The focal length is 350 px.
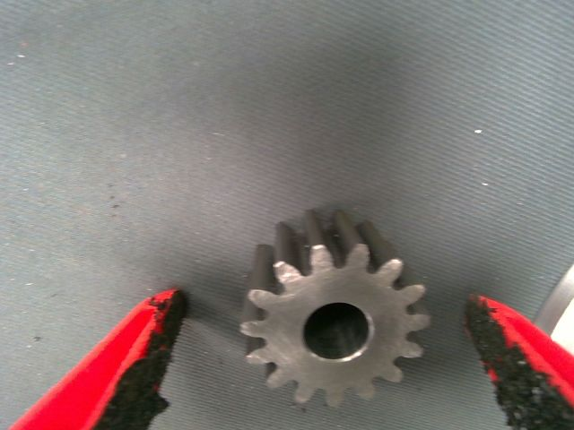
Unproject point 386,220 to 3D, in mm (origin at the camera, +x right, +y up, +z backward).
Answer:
(26, 0, -98)

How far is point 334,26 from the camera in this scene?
0.271ft

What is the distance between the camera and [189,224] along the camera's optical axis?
0.094 meters

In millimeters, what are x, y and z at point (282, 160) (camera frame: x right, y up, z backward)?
(-3, 15, -90)

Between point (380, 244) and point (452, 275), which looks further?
point (452, 275)

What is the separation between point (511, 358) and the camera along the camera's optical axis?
0.242 feet

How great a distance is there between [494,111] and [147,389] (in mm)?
106

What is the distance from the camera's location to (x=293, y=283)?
76mm

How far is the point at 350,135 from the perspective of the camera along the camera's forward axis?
0.090 metres

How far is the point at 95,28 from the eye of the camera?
0.258ft

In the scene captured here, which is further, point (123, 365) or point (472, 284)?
point (472, 284)

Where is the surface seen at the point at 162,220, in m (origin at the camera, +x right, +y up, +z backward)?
(-0.035, 0.000, -0.093)

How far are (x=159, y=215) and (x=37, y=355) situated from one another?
60 millimetres

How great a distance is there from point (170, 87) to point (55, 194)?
0.136 ft

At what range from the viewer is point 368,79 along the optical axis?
0.086 metres

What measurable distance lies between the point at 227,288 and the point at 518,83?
0.095m

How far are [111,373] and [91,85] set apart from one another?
6.5cm

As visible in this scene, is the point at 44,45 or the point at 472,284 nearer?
the point at 44,45

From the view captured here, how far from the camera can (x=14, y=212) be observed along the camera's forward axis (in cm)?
9.0

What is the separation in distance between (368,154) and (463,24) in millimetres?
38

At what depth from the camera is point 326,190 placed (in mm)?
94
